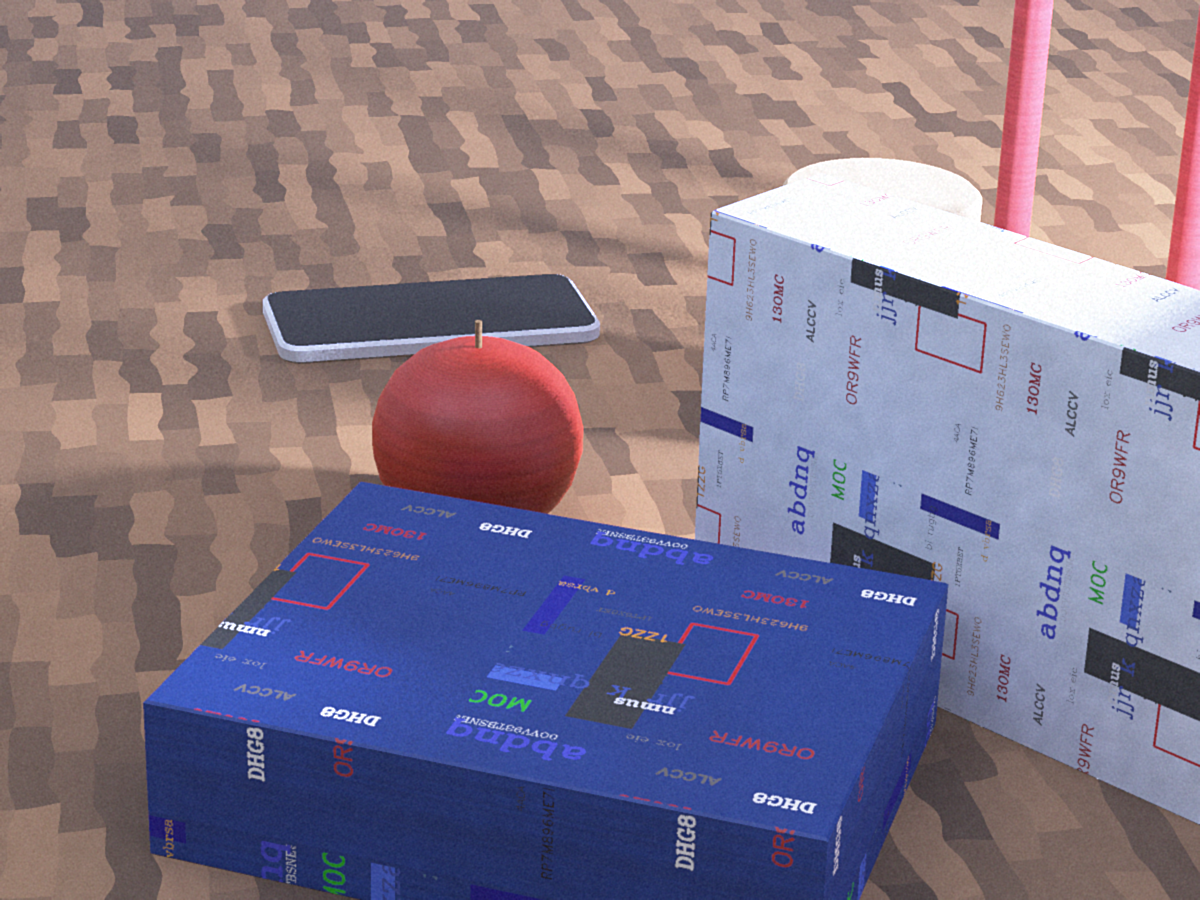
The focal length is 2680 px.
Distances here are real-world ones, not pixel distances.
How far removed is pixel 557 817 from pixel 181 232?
0.61m

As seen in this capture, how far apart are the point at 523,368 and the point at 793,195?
125 millimetres

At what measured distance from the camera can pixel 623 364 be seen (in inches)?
45.72

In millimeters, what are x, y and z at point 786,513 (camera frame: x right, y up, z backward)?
(64, -22, -922)

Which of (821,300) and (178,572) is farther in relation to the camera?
(178,572)

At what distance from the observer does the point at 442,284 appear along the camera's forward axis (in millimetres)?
1219

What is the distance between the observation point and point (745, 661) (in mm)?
815

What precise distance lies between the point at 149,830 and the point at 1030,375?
30.3cm

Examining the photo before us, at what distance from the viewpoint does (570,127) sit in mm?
1461

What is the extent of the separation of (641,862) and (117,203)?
0.68 meters

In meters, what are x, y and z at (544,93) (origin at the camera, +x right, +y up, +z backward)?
(-0.031, 0.202, -1.516)

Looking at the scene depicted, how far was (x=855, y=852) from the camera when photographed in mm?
774

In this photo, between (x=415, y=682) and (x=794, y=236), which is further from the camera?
(x=794, y=236)

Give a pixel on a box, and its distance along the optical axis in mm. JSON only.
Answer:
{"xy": [545, 713], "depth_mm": 784}

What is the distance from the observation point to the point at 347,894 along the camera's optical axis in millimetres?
788

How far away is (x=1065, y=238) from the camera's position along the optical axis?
4.339ft

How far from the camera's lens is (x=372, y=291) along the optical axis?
1.21 meters

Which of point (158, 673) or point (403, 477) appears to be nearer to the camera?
point (158, 673)
